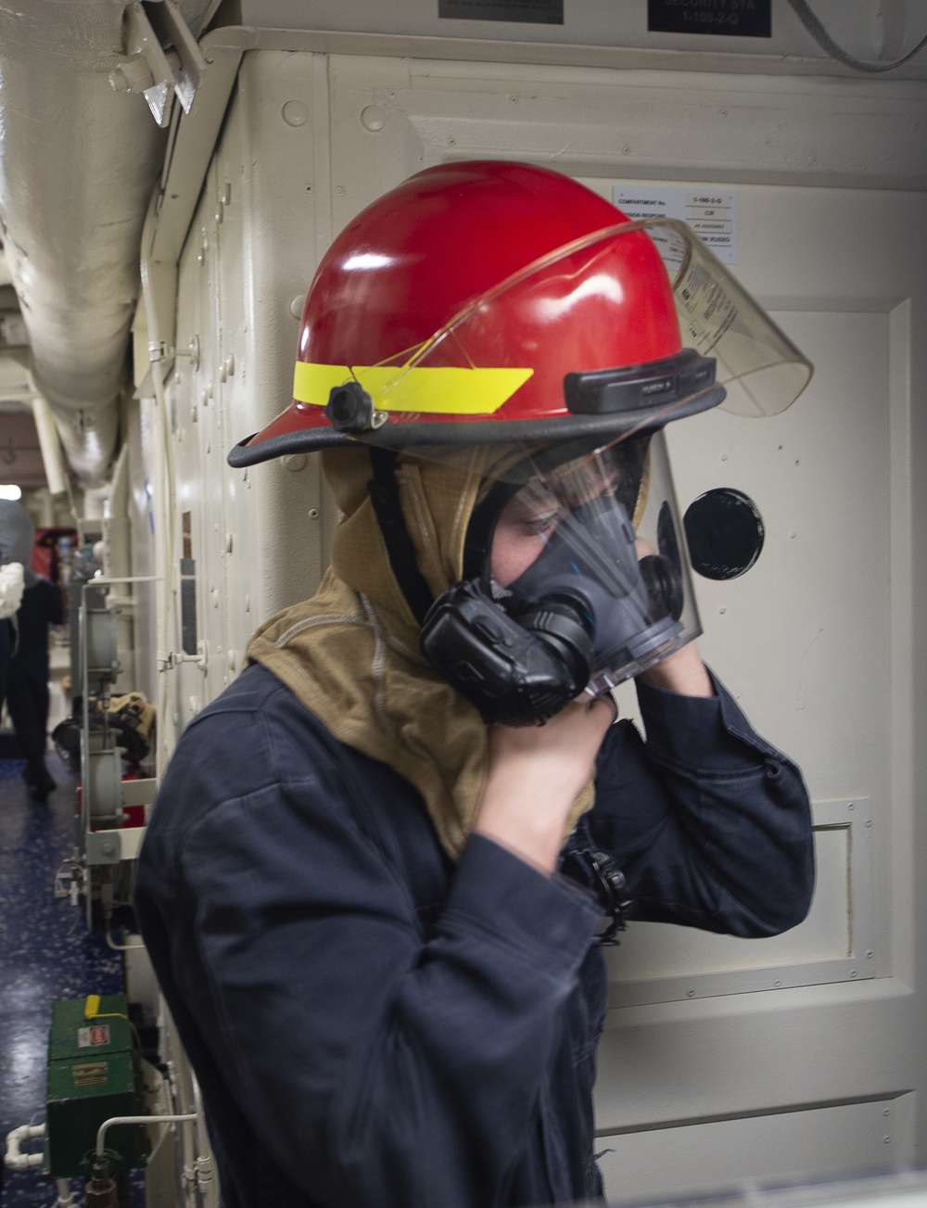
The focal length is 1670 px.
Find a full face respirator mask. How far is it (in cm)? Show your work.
Pixel: (565, 585)
Opposite edges: (469, 698), (667, 462)
Size in the image = sqrt((667 - 469)^2 + (698 - 462)^2) = 308 px
Real size ≈ 20.8 cm
Depth = focal length * real size / size in the image = 1670 * 20.8 / 308 = 112.8 cm
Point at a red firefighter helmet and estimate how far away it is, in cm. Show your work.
Pixel: (518, 322)
Opposite edges: (301, 326), (765, 317)
Size in the image = sqrt((765 - 301)^2 + (326 - 317)^2) = 464 px
Real size ≈ 32.1 cm
Depth = focal length * real size / size in the image = 1670 * 32.1 / 464 = 115.5 cm
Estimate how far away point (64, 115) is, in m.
1.672
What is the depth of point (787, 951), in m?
1.645
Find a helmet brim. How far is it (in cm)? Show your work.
Pixel: (472, 433)
Opposite edges: (229, 454), (722, 400)
Size in the image = sqrt((722 - 229)^2 + (454 - 400)^2) = 496 px
Real size ≈ 33.0 cm
Depth = focal length * real size / size in the image = 1670 * 33.0 / 496 = 111.1 cm
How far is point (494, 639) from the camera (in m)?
1.058
